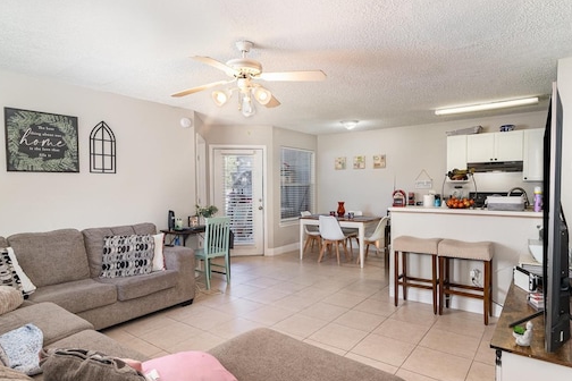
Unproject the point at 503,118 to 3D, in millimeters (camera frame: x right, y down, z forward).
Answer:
(3634, -1195, 5463)

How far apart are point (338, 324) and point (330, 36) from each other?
259cm

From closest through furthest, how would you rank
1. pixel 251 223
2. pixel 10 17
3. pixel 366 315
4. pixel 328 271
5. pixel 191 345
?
1. pixel 10 17
2. pixel 191 345
3. pixel 366 315
4. pixel 328 271
5. pixel 251 223

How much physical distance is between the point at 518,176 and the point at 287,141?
13.4ft

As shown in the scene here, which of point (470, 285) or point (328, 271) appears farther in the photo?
point (328, 271)

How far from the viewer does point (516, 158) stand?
4.85 m

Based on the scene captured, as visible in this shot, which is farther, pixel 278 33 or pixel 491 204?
pixel 491 204

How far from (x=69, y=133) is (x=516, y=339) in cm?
437

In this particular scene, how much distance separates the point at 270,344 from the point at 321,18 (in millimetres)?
2110

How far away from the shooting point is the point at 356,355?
258 cm

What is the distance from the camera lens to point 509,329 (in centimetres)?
162

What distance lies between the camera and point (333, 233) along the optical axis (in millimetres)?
5563

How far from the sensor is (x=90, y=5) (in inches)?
84.7

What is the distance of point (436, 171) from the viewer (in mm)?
6097

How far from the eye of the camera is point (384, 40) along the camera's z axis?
2630 mm

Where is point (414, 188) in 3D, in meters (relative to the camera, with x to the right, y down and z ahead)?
(2.50, -0.02, 6.33)

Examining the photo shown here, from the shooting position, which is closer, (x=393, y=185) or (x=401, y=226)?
(x=401, y=226)

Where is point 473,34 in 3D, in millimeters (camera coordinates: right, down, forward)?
(1443, -1192, 2532)

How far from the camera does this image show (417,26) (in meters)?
2.41

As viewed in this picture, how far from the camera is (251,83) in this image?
2736 millimetres

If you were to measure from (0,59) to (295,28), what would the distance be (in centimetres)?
269

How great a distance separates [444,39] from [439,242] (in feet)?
6.38

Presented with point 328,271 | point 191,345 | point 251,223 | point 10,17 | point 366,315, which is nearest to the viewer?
point 10,17
